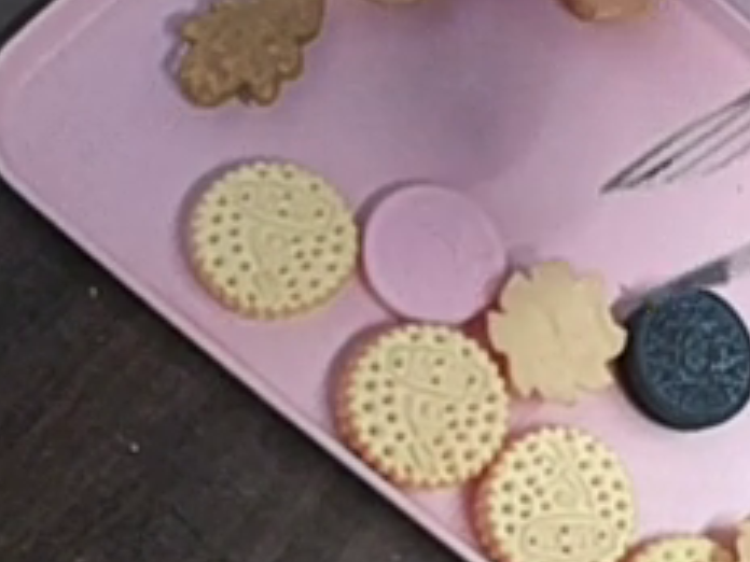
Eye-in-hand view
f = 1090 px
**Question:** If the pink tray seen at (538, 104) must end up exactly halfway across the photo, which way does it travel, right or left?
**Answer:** left

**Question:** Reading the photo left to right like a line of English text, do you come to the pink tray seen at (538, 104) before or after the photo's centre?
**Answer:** after

